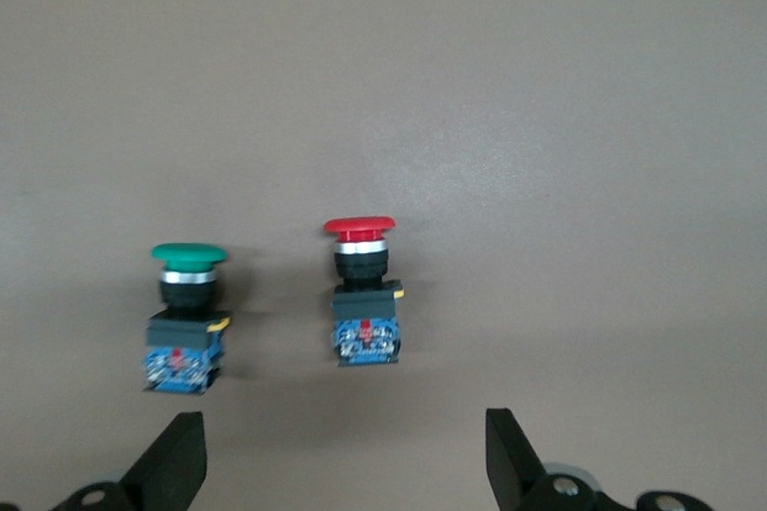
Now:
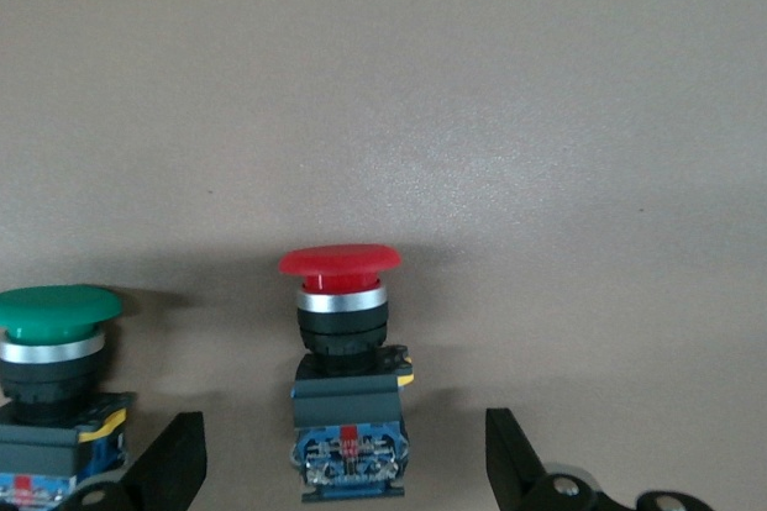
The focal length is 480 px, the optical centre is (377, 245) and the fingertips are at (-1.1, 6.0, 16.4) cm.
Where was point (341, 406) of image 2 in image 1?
[360, 308]
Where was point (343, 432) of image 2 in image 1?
[362, 324]
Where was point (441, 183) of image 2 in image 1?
[421, 179]
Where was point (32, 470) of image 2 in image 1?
[183, 346]
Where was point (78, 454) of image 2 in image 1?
[208, 338]
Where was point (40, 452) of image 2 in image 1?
[187, 335]
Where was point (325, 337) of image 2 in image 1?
[351, 268]
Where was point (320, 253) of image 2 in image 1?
[347, 220]
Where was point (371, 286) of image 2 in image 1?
[378, 239]
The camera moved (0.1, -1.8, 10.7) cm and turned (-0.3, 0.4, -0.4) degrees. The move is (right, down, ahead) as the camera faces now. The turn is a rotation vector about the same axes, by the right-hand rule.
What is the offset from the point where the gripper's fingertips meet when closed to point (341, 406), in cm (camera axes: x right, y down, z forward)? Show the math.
Match in image 1: (360, 308)
Lens distortion: small
With the camera's turn undone = (360, 308) rotated by (0.3, -0.4, 0.4) degrees = (356, 305)
Shift in y = 305 - 406 = -101 px
Pixels from centre = 305 - 245 = 60 px
Depth = (focal length · move down - pixels from centre · move ahead) / shift = (480 · (-1.8) - 60 · 10.7) / (-101) = (-864 - 642) / (-101) = -1506 / (-101) = 14.9 cm
Right of the camera = (x - centre x) · depth / focal length = (341 - 377) · 14.9 / 480 = -1.1 cm
Down from the camera = (y - centre y) · depth / focal length = (406 - 245) · 14.9 / 480 = 5.0 cm
From the fingertips = (right, down, depth) - fingertips = (-1.1, 5.0, 14.9) - (-1.1, 6.0, 16.4) = (0.0, -1.0, -1.5) cm
Would closing now pinch that exact spot? maybe
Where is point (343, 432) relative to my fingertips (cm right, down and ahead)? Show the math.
Match in image 1: (362, 324)
Lens distortion: small
With the camera's turn undone = (362, 324) rotated by (0.3, -0.4, 0.4) degrees = (358, 321)
Shift in y = 321 - 432 = -111 px
Pixels from centre = 321 - 245 = 76 px
Depth = (focal length · move down - pixels from centre · move ahead) / shift = (480 · (-1.8) - 76 · 10.7) / (-111) = (-864 - 813.2) / (-111) = -1677.2 / (-111) = 15.1 cm
Right of the camera = (x - centre x) · depth / focal length = (343 - 377) · 15.1 / 480 = -1.1 cm
Down from the camera = (y - centre y) · depth / focal length = (432 - 245) · 15.1 / 480 = 5.9 cm
From the fingertips = (right, down, depth) - fingertips = (-1.1, 5.9, 15.1) - (-1.1, 6.0, 16.4) = (0.0, -0.1, -1.3) cm
Would closing now pinch that exact spot? yes
